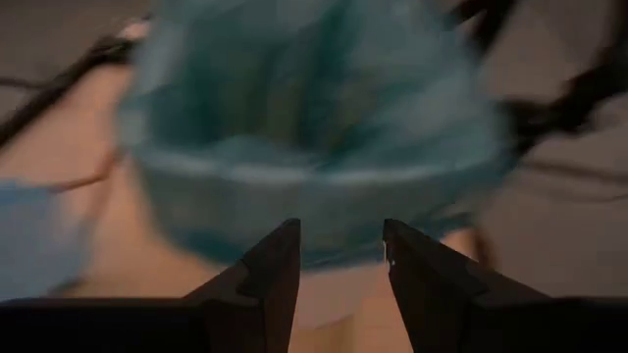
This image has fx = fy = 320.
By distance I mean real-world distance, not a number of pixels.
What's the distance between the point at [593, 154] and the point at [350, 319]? It comes to 212.0 centimeters.
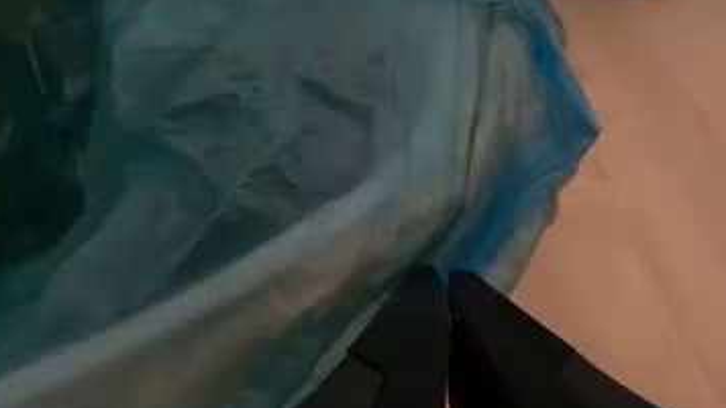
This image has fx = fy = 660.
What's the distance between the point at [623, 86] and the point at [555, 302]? It comes to 16.6 centimeters.
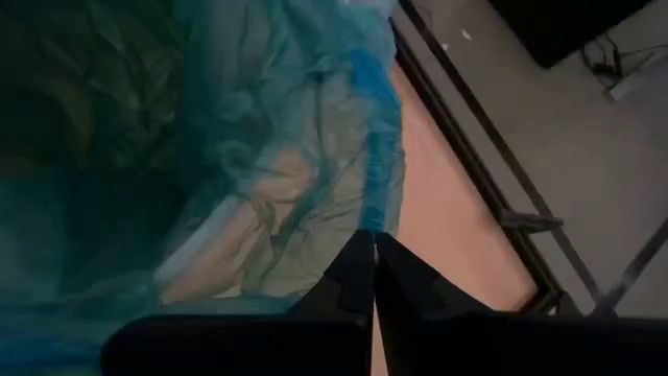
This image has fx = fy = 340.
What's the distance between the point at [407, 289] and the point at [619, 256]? It comes to 223.5 centimeters.
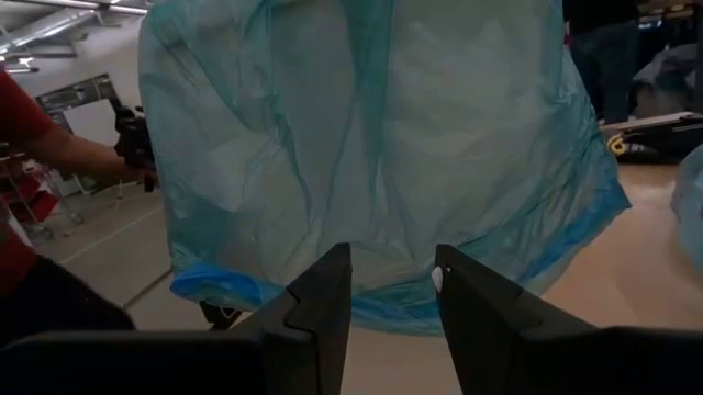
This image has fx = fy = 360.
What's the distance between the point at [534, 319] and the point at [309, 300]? It comes to 4.1 centimeters.
